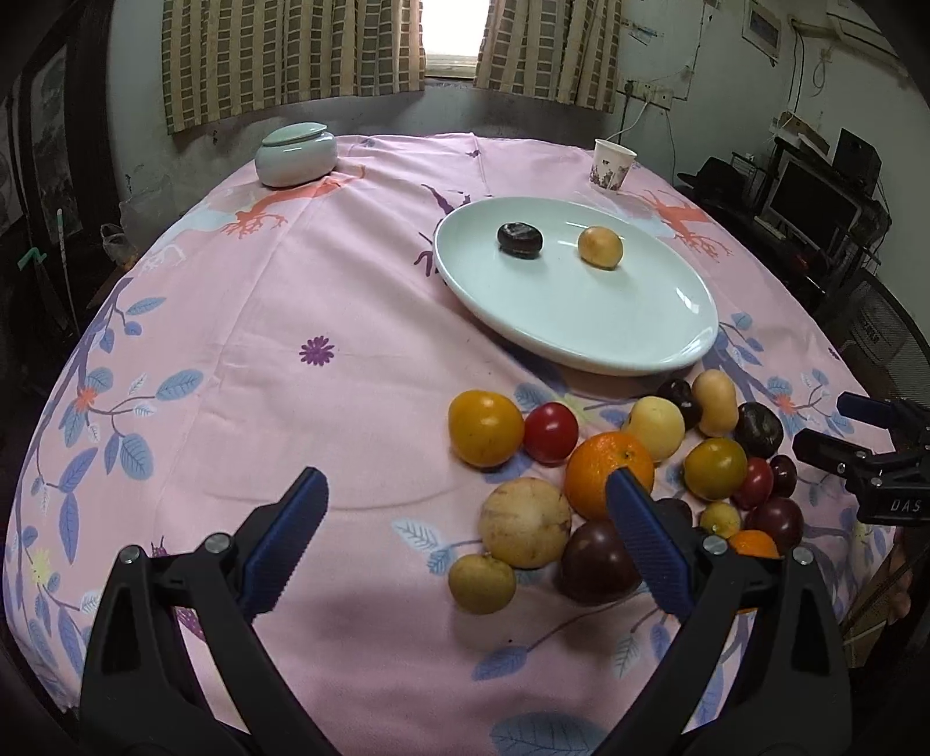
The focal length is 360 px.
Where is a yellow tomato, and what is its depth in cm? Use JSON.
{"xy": [486, 423], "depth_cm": 16.8}
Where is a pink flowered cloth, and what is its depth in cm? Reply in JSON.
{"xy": [285, 332], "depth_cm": 23.9}
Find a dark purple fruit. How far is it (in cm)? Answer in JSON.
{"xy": [596, 568], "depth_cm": 12.1}
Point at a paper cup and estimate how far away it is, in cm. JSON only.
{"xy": [611, 159], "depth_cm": 45.6}
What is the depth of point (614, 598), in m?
0.120
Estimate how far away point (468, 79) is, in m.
0.885
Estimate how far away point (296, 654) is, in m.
0.106
